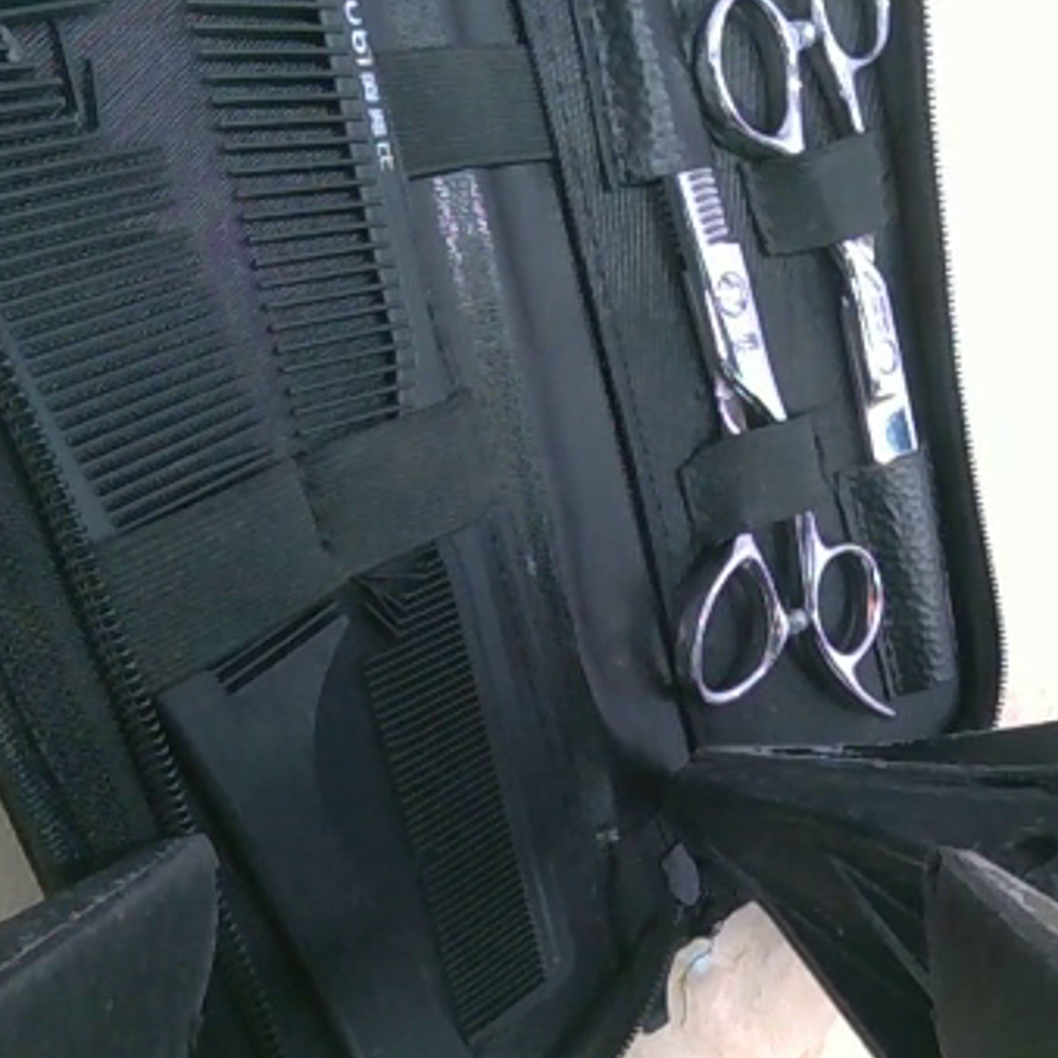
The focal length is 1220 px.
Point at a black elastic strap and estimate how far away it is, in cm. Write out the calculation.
Location: (463, 101)
Opposite edges: (457, 49), (473, 166)
Apparent size = sqrt((473 - 457)^2 + (166 - 49)^2) = 118 px
Real size ≈ 1.7 cm
Depth = focal length * real size / apparent size = 1220 * 1.7 / 118 = 17.6 cm
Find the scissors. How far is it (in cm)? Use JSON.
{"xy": [788, 39], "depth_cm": 22.2}
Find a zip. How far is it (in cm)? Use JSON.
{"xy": [151, 750], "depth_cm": 14.4}
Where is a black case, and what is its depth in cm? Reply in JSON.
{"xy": [220, 266], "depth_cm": 15.3}
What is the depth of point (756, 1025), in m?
0.271
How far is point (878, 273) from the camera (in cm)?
25.0
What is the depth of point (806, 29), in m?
0.227
